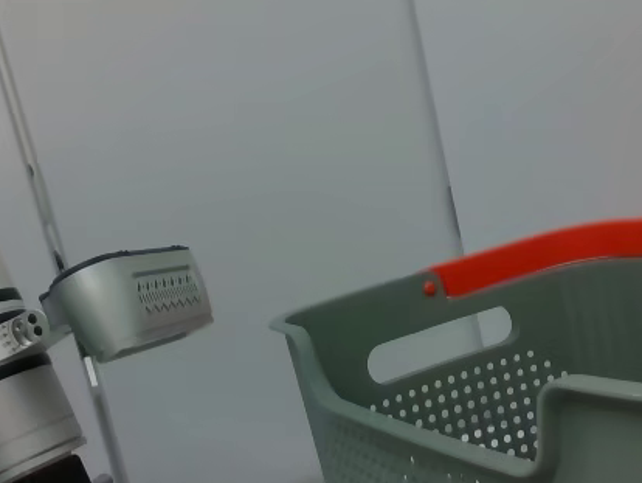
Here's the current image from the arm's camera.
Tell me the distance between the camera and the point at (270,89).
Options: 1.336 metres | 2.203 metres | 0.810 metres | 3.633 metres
0.810 metres
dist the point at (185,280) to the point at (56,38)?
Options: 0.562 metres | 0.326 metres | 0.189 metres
0.326 metres
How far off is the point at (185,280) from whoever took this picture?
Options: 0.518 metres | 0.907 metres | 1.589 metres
0.518 metres
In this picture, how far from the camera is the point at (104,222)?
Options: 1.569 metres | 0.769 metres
0.769 metres
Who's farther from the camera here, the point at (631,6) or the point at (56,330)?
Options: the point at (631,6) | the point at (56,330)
the point at (631,6)
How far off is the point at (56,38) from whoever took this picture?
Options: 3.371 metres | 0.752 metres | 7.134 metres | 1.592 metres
0.752 metres
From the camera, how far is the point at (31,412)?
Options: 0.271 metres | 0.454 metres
0.454 metres
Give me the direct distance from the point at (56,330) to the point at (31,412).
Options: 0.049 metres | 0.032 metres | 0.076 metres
0.049 metres
